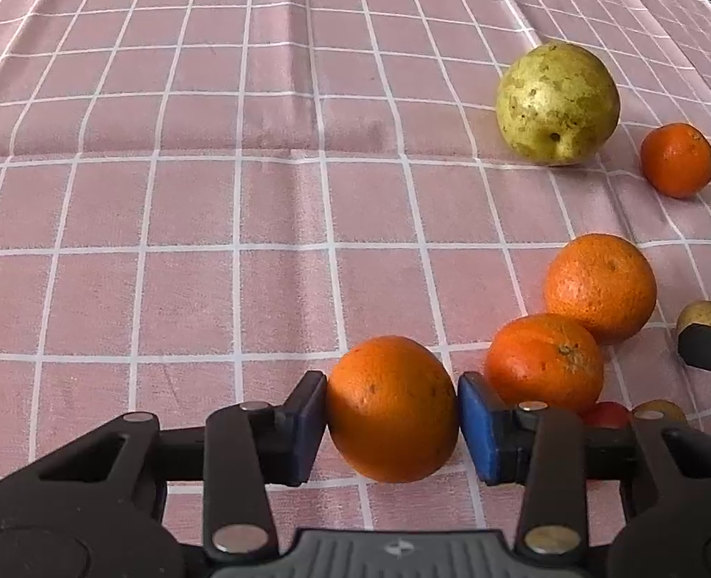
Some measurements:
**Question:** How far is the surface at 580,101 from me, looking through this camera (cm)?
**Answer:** 21.7

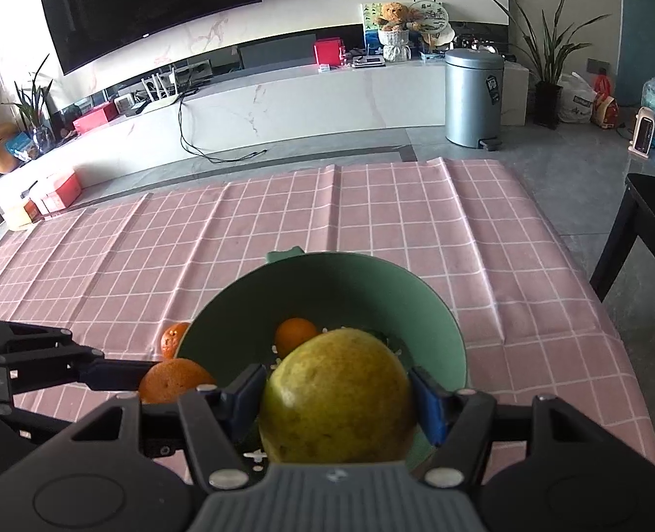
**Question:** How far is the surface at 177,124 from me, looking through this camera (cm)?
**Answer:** 162.9

